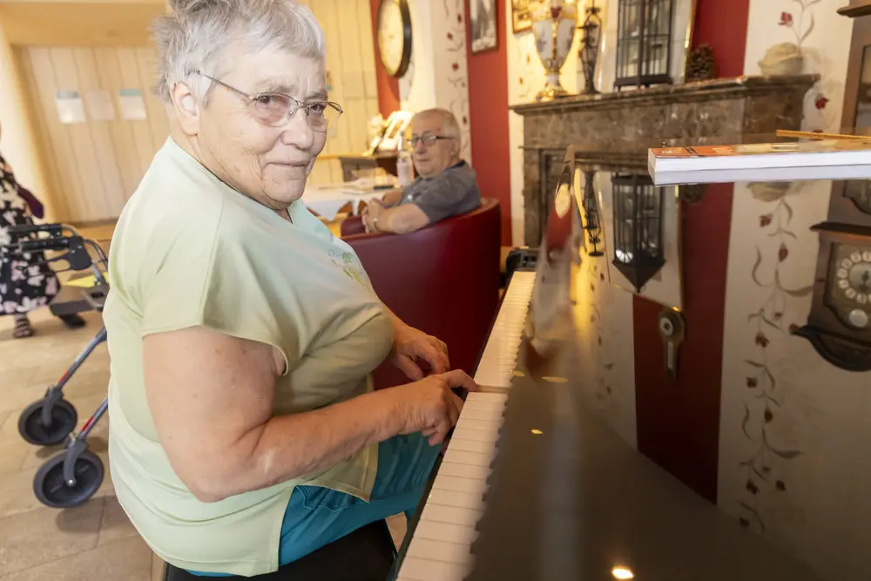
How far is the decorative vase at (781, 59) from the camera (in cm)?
197.6
